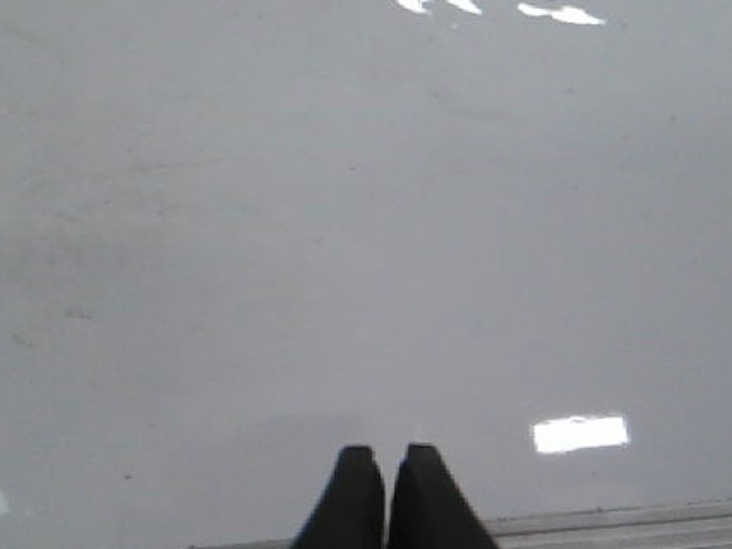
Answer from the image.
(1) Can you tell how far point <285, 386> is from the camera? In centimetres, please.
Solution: Around 18.1 cm
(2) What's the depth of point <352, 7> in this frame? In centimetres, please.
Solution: Around 20.2 cm
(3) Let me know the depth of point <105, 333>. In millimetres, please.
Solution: Around 185 mm
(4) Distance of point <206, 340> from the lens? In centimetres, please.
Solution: Around 18.6 cm
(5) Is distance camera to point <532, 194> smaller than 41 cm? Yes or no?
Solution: Yes
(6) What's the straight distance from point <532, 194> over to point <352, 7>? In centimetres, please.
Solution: Around 6.2 cm
